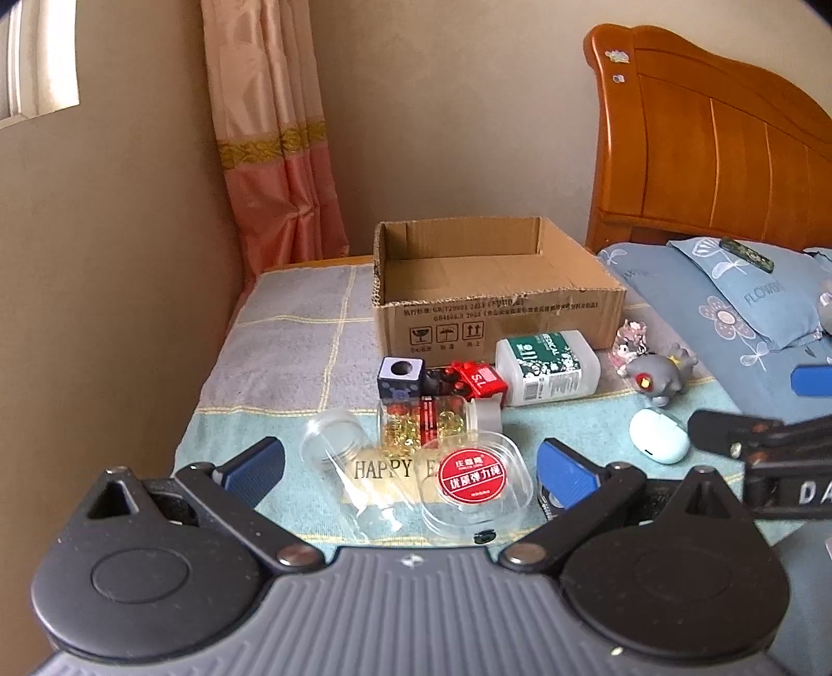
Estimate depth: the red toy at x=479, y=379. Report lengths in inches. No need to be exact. 13 inches
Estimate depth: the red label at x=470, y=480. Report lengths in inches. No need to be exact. 9 inches
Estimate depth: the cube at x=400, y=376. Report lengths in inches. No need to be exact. 12 inches
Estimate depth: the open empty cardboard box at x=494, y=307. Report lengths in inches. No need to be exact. 14 inches
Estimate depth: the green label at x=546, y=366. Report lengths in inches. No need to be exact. 13 inches
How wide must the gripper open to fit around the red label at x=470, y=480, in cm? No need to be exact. 5 centimetres
